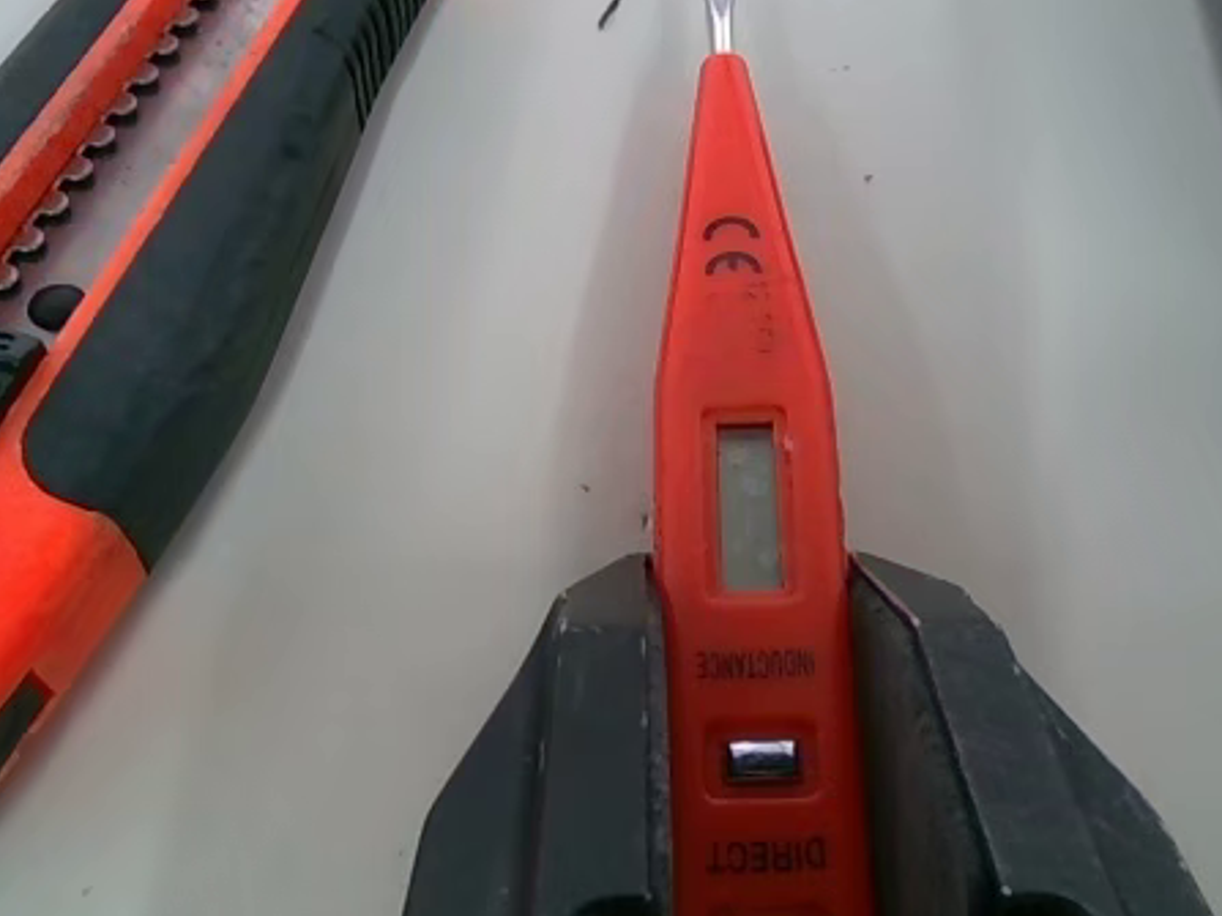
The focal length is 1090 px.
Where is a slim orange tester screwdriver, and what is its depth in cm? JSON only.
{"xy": [753, 567], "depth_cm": 8.8}
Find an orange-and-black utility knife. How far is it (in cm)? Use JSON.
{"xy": [61, 403], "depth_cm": 9.3}
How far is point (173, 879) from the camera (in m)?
0.091
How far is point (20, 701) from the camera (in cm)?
8.8
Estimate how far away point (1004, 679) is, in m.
0.072
